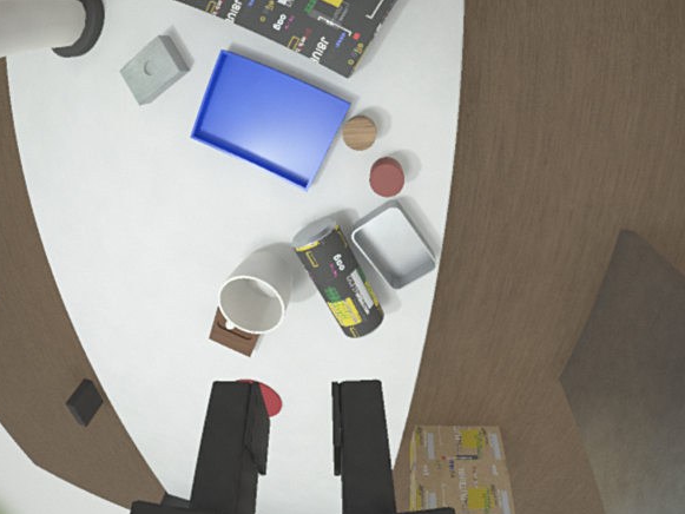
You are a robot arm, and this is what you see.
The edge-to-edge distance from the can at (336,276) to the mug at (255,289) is 2.7 centimetres.
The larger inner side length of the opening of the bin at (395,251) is 8.3 centimetres.
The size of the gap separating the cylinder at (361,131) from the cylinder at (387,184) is 1.8 centimetres.
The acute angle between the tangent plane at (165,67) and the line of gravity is 90 deg.
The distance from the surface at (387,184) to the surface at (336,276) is 10.6 centimetres.
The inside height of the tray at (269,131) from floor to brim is 1.5 centimetres.
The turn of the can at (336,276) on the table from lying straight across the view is 64 deg.
